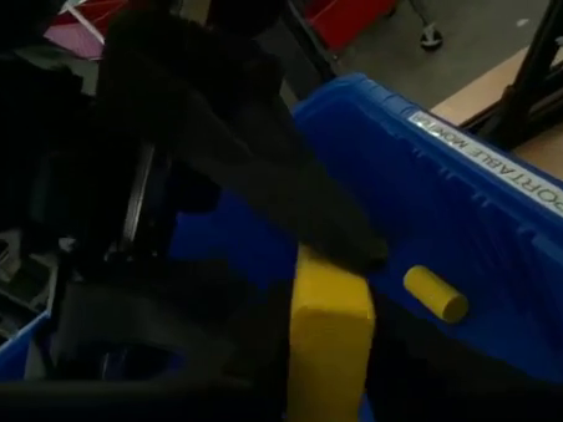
Which is at a greater distance from the camera, the yellow block at pixel (333, 319) or the yellow cylinder? -> yellow cylinder
For my lab report, what is the width of the yellow cylinder in meters? Leave out the unit. -> 0.028
Could you tell me how long the yellow cylinder is in the real world in meters? Leave out the unit. -> 0.065
